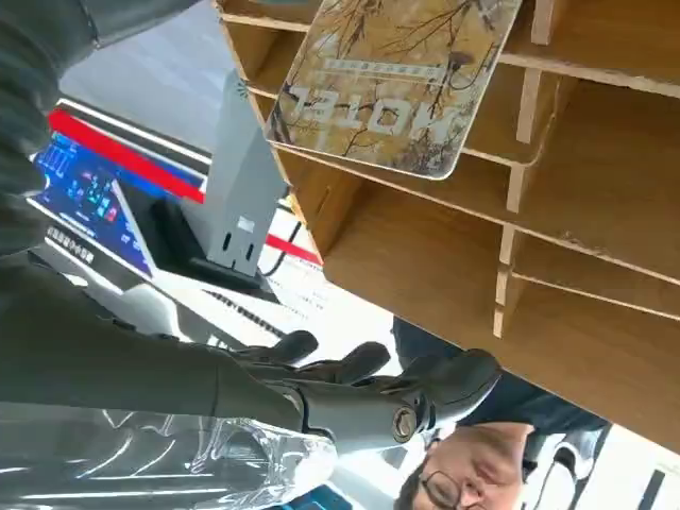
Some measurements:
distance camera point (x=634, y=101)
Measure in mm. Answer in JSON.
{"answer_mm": 132}
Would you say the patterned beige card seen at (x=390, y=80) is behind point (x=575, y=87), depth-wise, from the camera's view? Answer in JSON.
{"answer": false}
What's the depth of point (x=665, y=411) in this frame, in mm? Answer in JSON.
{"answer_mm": 166}
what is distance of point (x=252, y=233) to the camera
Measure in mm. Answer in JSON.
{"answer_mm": 1313}
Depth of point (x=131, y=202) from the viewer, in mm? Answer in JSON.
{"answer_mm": 1161}
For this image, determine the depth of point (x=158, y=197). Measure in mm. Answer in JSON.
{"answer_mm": 1268}
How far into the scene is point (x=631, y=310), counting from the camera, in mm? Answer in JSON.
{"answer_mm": 182}
